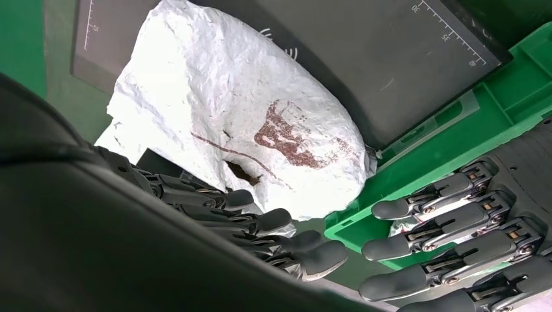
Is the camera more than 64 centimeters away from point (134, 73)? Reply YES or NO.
NO

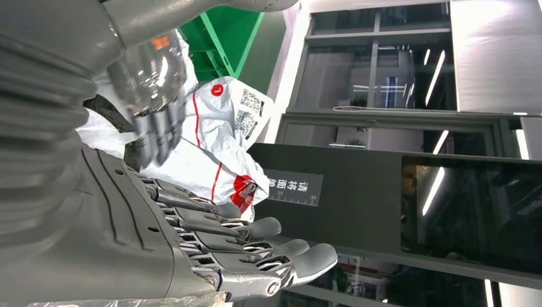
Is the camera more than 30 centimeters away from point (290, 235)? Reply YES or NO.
YES

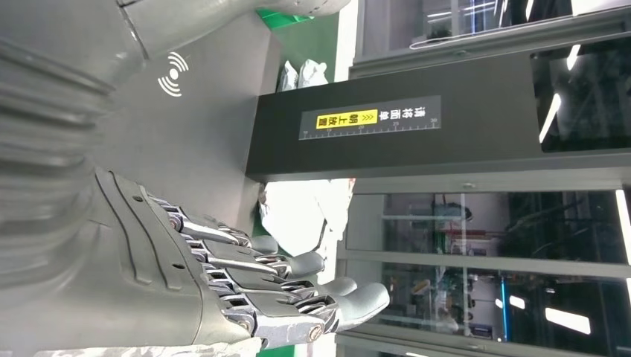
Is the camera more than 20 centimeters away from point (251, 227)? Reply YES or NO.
YES

